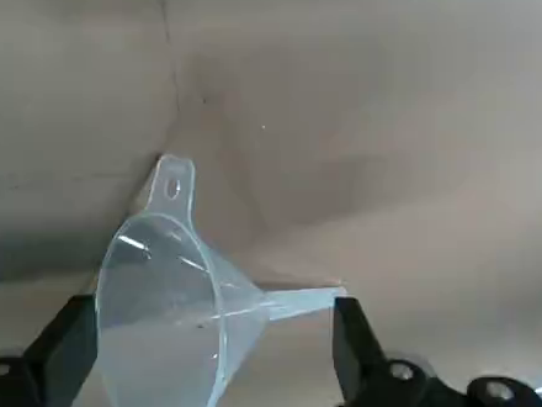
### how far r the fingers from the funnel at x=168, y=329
Approx. 0.06 m.

